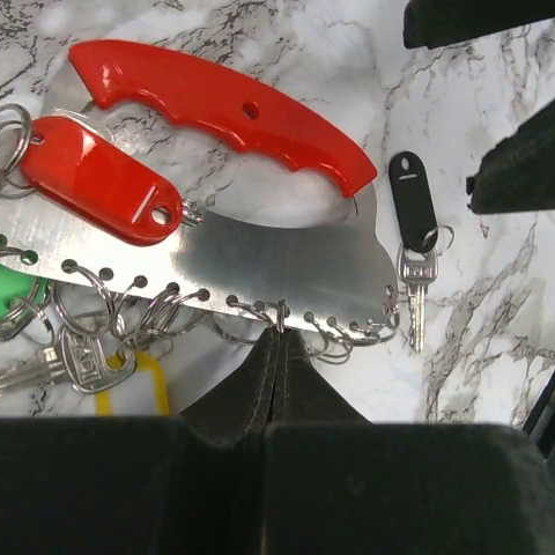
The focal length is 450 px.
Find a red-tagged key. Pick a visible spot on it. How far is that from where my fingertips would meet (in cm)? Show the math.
Where the fingertips would meet: pixel (282, 340), depth ≈ 14.9 cm
Red-tagged key: pixel (75, 168), depth ≈ 12.7 cm
Ahead = object depth - fingertip depth = 12.7 - 14.9 = -2.2 cm
Right of the fingertips ≈ -5.7 cm
Down from the fingertips ≈ -5.1 cm
Straight-line distance = sqrt(ahead^2 + right^2 + down^2) = sqrt((-2.2)^2 + (-5.7)^2 + (-5.1)^2) = 8.0 cm
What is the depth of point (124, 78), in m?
0.14
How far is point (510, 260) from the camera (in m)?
0.26
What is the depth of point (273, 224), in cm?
17.8
